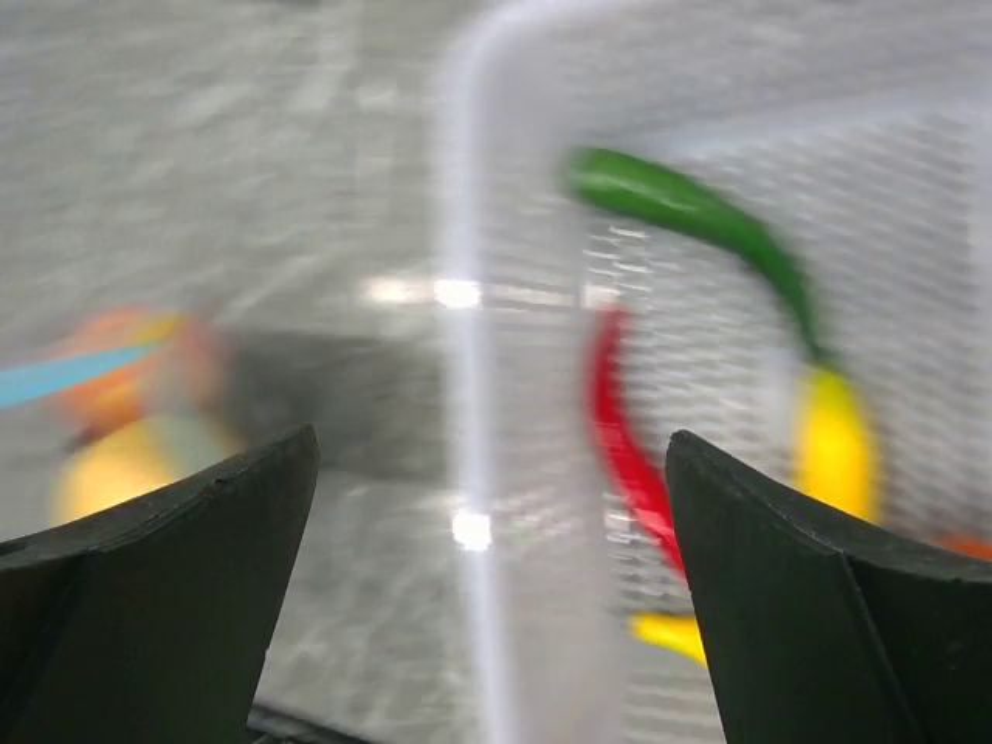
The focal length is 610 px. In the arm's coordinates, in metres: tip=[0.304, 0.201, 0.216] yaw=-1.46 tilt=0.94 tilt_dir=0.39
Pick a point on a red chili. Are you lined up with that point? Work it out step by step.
Red chili: at (620, 434)
Going straight down, the gripper lands at: (630, 408)
Gap right in the image ≈ -0.002 m
Gap up in the image ≈ -0.013 m
Image right, in the arm's axes = (cos(yaw), sin(yaw)) = (cos(-1.46), sin(-1.46)) = (0.111, -0.994)
Image up, in the arm's axes = (-sin(yaw), cos(yaw)) = (0.994, 0.111)
Move = gap right × image right + gap up × image up = -0.002 × (0.111, -0.994) + (-0.013) × (0.994, 0.111) = (-0.013, 0.001) m
Target = tip + move = (0.304, 0.201) + (-0.013, 0.001) = (0.291, 0.202) m
Distance to move = √((-0.013)² + 0.001²) = 0.013 m
Lined up (within 0.02 m)? 0.013 < 0.02, so yes
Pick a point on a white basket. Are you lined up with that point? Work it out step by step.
White basket: at (465, 310)
Going straight down, the gripper lands at: (630, 408)
Gap right in the image ≈ -0.050 m
Gap up in the image ≈ 0.045 m
Image right, in the arm's axes = (cos(yaw), sin(yaw)) = (cos(-1.46), sin(-1.46)) = (0.111, -0.994)
Image up, in the arm's axes = (-sin(yaw), cos(yaw)) = (0.994, 0.111)
Move = gap right × image right + gap up × image up = -0.050 × (0.111, -0.994) + 0.045 × (0.994, 0.111) = (0.039, 0.055) m
Target = tip + move = (0.304, 0.201) + (0.039, 0.055) = (0.343, 0.256) m
Distance to move = √(0.039² + 0.055²) = 0.067 m
Lined up (within 0.02 m)? 0.067 ≥ 0.02, so no
